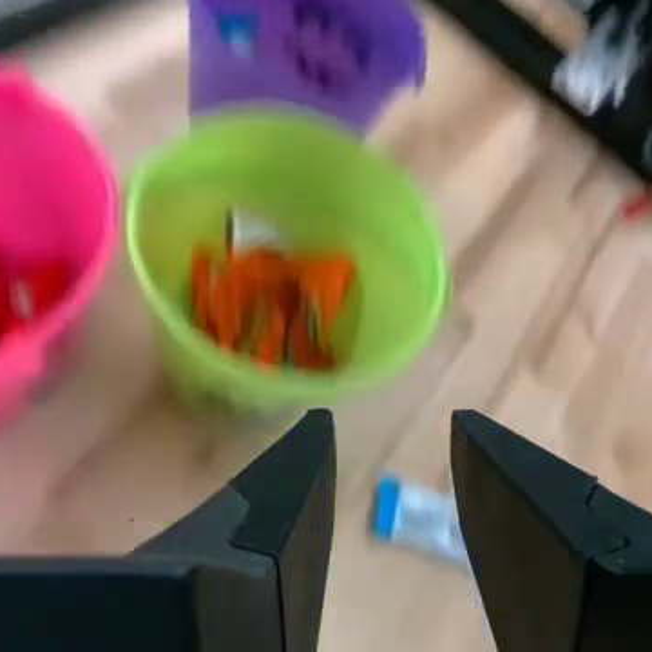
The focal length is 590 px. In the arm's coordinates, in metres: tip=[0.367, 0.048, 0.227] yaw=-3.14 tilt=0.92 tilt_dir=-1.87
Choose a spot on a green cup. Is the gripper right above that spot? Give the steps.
Green cup: at (364, 196)
Where the gripper would land: (198, 577)
Offset right in the image ~ 0.051 m
Offset up in the image ~ 0.183 m
Image right, in the arm's axes = (cos(yaw), sin(yaw)) = (cos(-3.14), sin(-3.14)) = (-1.000, -0.002)
Image up, in the arm's axes = (-sin(yaw), cos(yaw)) = (0.002, -1.000)
Move = offset right * image right + offset up * image up = 0.051 * (-1.000, -0.002) + 0.183 * (0.002, -1.000) = (-0.051, -0.183) m
Target = tip + move = (0.367, 0.048) + (-0.051, -0.183) = (0.316, -0.135) m
Length of the move = sqrt((-0.051)**2 + (-0.183)**2) = 0.190 m
Lined up (within 0.02 m)? 0.190 >= 0.02, so no
